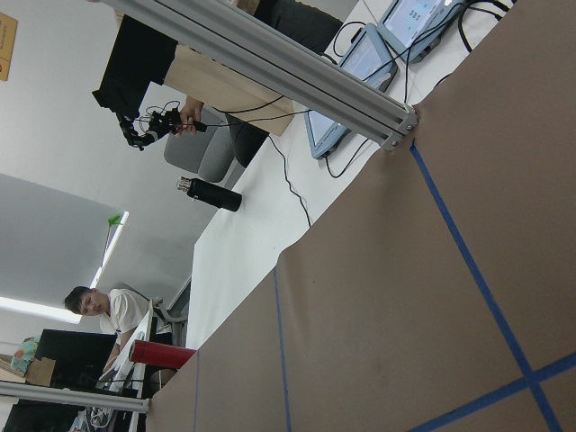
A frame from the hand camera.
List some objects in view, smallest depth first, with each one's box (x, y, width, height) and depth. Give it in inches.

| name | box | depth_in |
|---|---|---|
| aluminum extrusion bar | [104, 0, 313, 148] | 19.4 |
| blue tablet device | [377, 0, 88, 63] | 33.3 |
| blue tablet device | [305, 23, 92, 135] | 38.0 |
| black computer monitor | [93, 15, 84, 104] | 44.7 |
| aluminum extrusion bar | [0, 382, 149, 31] | 45.8 |
| red cylinder | [130, 340, 66, 29] | 48.9 |
| black bottle | [177, 176, 65, 36] | 57.1 |
| black computer monitor | [35, 329, 81, 61] | 78.1 |
| cardboard box | [0, 13, 17, 68] | 88.9 |

